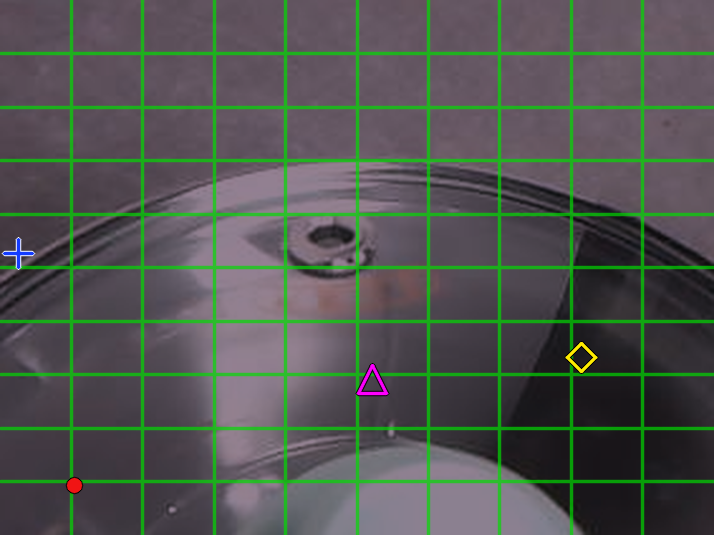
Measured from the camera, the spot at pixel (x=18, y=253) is 13 inches away.
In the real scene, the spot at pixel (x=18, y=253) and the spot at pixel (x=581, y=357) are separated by 8 inches, point to point.
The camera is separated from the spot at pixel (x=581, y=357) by 7 inches.
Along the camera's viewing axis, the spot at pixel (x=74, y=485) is 7 inches out.
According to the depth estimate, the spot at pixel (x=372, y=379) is 7 inches from the camera.
